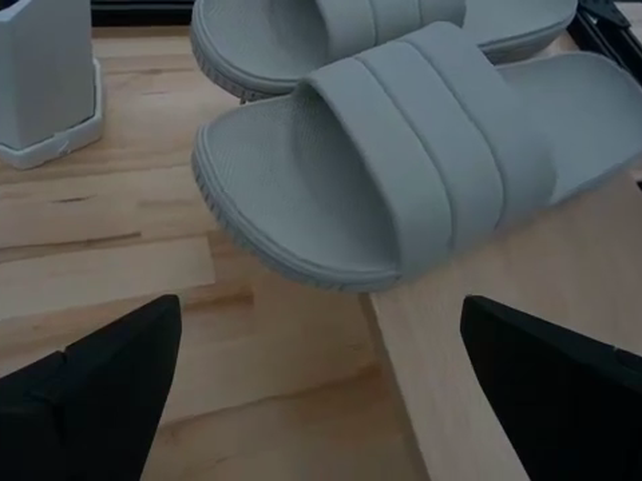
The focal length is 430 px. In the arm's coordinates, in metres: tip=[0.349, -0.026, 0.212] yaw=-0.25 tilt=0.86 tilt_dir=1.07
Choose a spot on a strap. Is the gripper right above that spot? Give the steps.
Strap: pixel (364, 22)
Spot straight below the gripper: (213, 413)
Error right in the picture ≈ 0.037 m
Error up in the picture ≈ 0.158 m
Picture right, in the arm's axes = (cos(yaw), sin(yaw)) = (cos(-0.25), sin(-0.25)) = (0.969, -0.247)
Picture up, in the arm's axes = (-sin(yaw), cos(yaw)) = (0.247, 0.969)
Move = error right × picture right + error up × picture up = 0.037 × (0.969, -0.247) + 0.158 × (0.247, 0.969) = (0.075, 0.144) m
Target = tip + move = (0.349, -0.026) + (0.075, 0.144) = (0.424, 0.118) m
Distance to move = √(0.075² + 0.144²) = 0.162 m
Lined up (within 0.02 m)? 0.162 ≥ 0.02, so no
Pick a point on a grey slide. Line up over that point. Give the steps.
Grey slide: pixel (364, 173)
Spot straight below the gripper: (213, 413)
Error right in the picture ≈ 0.036 m
Error up in the picture ≈ 0.079 m
Picture right, in the arm's axes = (cos(yaw), sin(yaw)) = (cos(-0.25), sin(-0.25)) = (0.969, -0.247)
Picture up, in the arm's axes = (-sin(yaw), cos(yaw)) = (0.247, 0.969)
Move = error right × picture right + error up × picture up = 0.036 × (0.969, -0.247) + 0.079 × (0.247, 0.969) = (0.054, 0.068) m
Target = tip + move = (0.349, -0.026) + (0.054, 0.068) = (0.403, 0.042) m
Distance to move = √(0.054² + 0.068²) = 0.087 m
Already lined up (within 0.02 m)? 0.087 ≥ 0.02, so no
